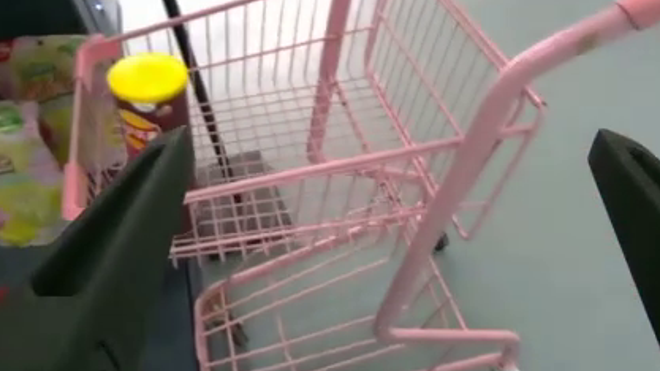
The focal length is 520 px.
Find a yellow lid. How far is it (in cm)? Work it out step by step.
Pixel: (149, 76)
Edge pixels: (108, 77), (187, 77)
Size in pixels = 187 - 108 = 79 px
True size ~ 6.9 cm
Distance = focal length * true size / size in pixels = 520 * 6.9 / 79 = 45.4 cm
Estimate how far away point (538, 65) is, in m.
0.424
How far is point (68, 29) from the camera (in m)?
0.760
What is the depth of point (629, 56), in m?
1.776
